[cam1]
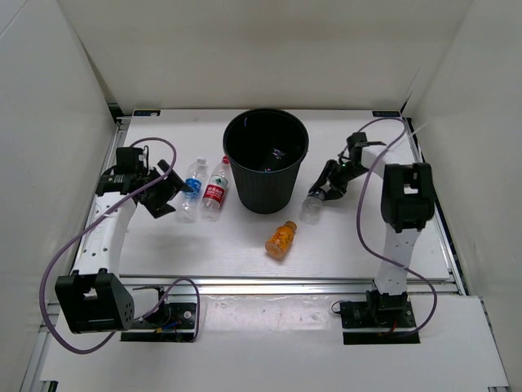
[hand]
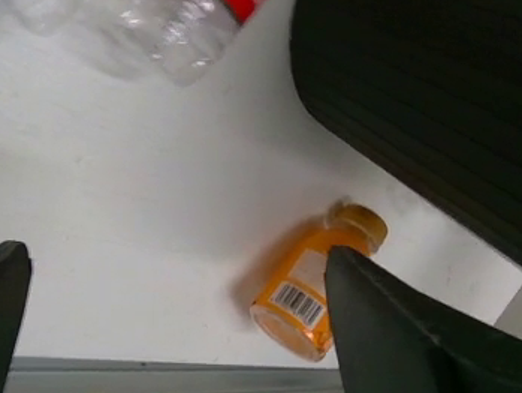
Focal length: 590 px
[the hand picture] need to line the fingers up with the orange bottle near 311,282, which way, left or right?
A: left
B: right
B
